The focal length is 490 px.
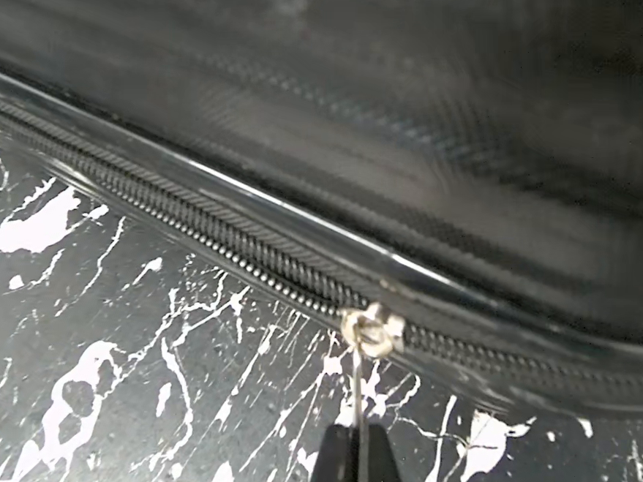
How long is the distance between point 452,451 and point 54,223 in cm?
20.1

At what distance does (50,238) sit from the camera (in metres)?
0.245

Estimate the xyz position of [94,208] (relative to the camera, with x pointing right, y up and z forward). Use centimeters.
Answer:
(-10.7, 1.6, 24.5)

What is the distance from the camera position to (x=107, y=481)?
204 millimetres

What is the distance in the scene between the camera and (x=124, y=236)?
0.237 meters

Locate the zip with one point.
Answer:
(202, 219)

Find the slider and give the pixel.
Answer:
[373,329]

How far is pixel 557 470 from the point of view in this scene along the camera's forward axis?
17.5cm

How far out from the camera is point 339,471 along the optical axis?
0.273 ft

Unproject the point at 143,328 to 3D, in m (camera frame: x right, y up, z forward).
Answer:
(-0.074, -0.032, 0.221)

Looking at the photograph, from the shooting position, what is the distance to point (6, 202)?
25.6cm

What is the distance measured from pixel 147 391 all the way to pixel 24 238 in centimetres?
9.8

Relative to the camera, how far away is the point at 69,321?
0.749 ft

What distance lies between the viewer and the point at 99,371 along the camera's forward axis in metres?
0.218
